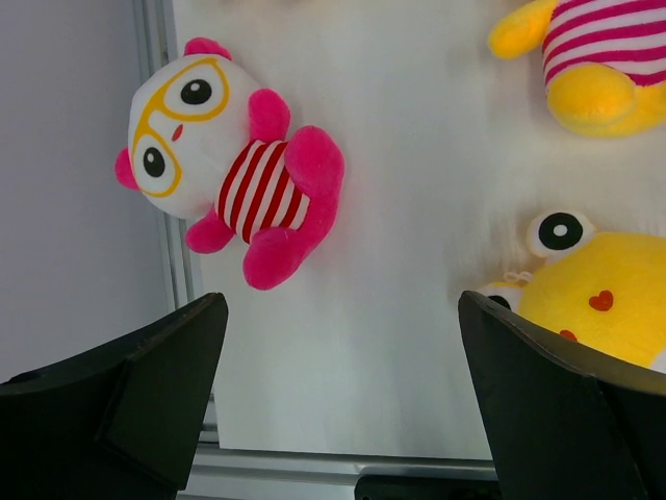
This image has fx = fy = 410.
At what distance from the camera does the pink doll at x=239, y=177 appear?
27.9 centimeters
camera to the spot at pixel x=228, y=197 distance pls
28.3 centimeters
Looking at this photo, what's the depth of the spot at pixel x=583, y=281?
22.1 centimeters
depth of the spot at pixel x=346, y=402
33.8 centimeters
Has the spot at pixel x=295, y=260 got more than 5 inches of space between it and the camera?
yep
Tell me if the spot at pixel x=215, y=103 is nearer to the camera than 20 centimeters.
nope
